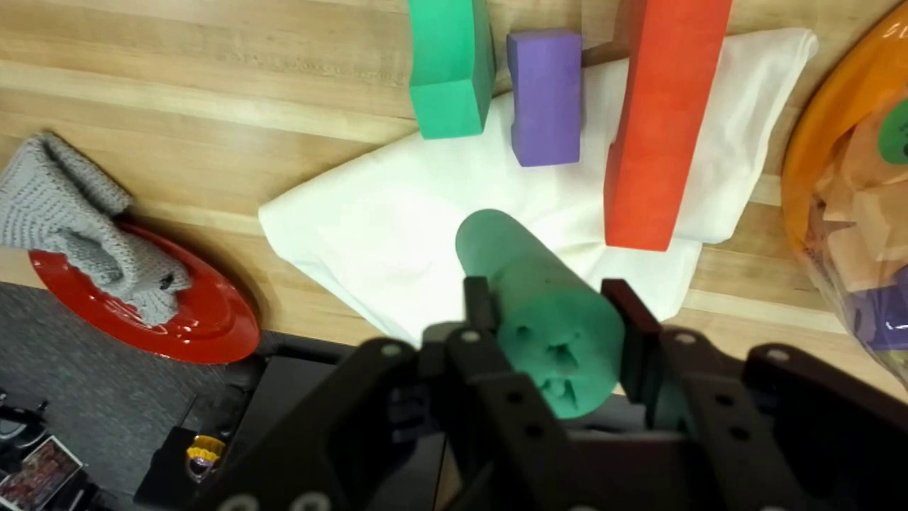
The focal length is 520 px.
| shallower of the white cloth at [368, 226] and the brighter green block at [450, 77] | the brighter green block |
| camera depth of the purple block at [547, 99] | 31 cm |
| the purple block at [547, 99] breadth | 4 cm |
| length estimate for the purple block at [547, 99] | 8 cm |
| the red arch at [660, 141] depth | 27 cm |
